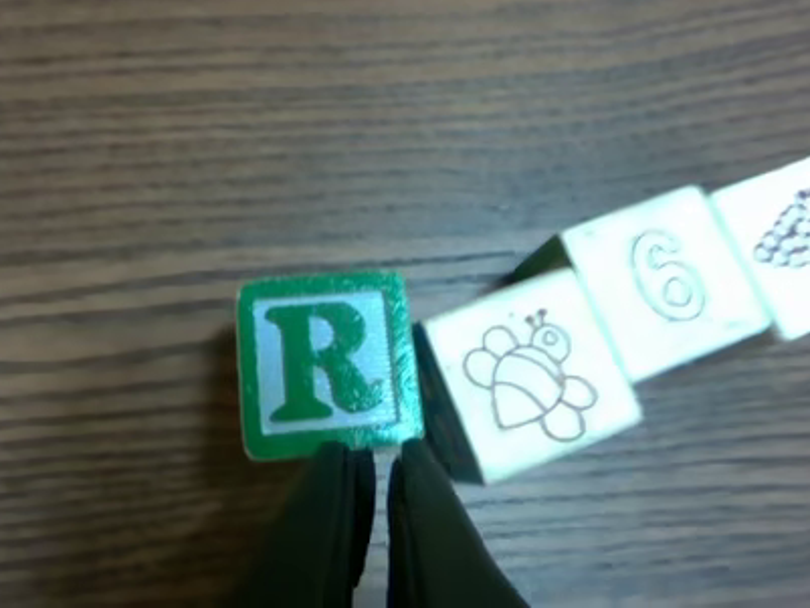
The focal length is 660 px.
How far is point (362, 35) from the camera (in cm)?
16.5
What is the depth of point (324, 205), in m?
0.151
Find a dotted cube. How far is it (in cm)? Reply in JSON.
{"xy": [808, 245], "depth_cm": 12.4}
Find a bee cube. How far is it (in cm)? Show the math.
Position in the image: (534, 384)
Edge pixels: (482, 298), (551, 460)
Size in pixels = sqrt((551 - 482)**2 + (460 - 298)**2) = 176 px
Real size ~ 2.9 cm
Depth = focal length * real size / size in pixels = 660 * 2.9 / 176 = 10.9 cm
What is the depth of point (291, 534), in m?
0.066
